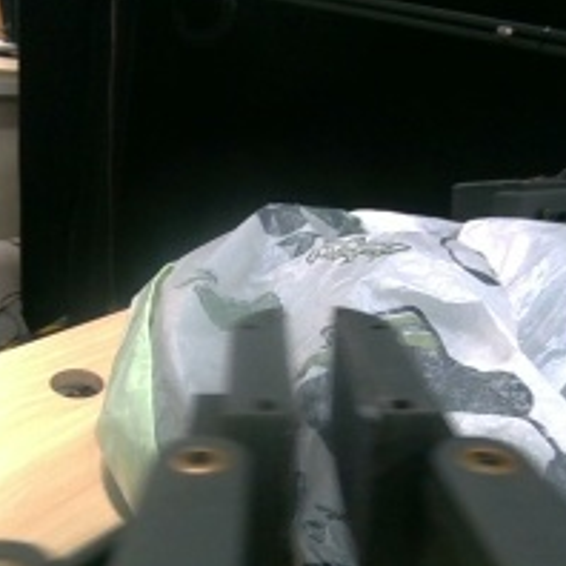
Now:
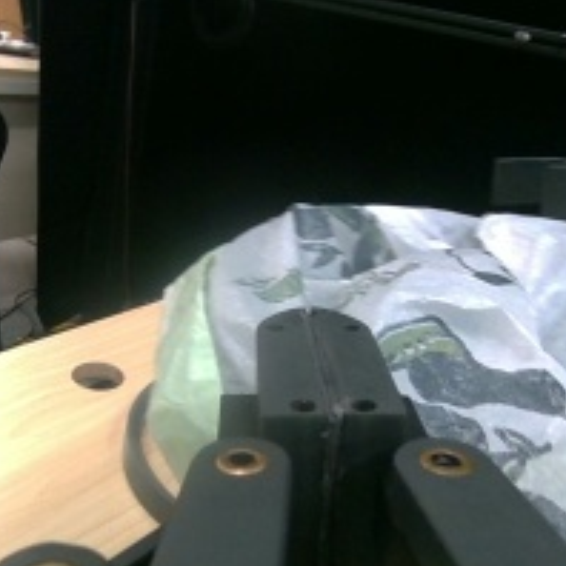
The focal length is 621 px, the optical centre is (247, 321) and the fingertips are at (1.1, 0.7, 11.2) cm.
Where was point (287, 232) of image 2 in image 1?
[258, 232]
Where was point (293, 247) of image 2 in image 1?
[263, 246]
